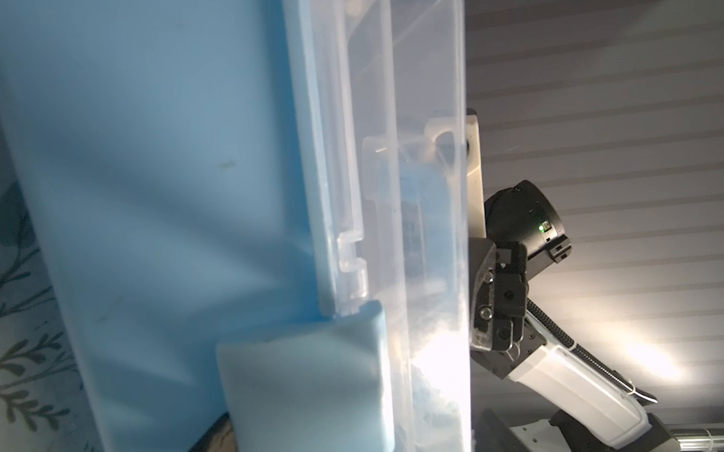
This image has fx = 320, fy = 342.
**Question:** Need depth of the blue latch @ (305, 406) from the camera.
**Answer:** approximately 85 mm

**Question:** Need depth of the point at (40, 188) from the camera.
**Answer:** approximately 75 mm

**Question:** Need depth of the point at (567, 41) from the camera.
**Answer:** approximately 605 mm

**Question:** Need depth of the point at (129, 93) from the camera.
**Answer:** approximately 76 mm

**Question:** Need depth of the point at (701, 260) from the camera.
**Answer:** approximately 652 mm

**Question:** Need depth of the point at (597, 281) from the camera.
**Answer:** approximately 672 mm

